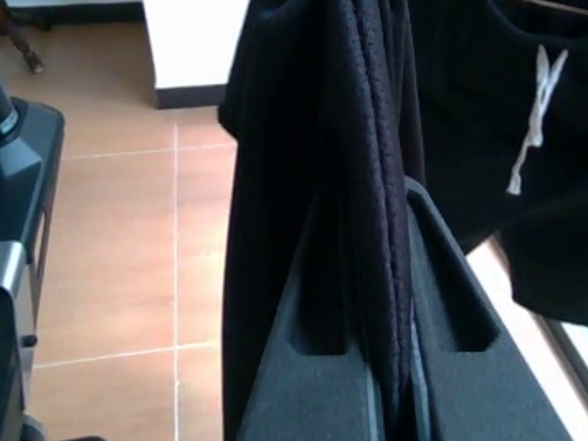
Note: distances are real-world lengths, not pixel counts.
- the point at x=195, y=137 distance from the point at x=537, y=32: 1.44 meters
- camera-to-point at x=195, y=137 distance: 1.80 meters
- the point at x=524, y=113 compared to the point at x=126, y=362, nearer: The point at x=524, y=113
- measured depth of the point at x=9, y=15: 2.15 meters
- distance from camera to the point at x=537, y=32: 0.48 meters
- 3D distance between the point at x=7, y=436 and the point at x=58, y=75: 2.01 meters
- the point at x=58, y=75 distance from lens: 2.12 meters
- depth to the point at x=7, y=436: 0.39 meters
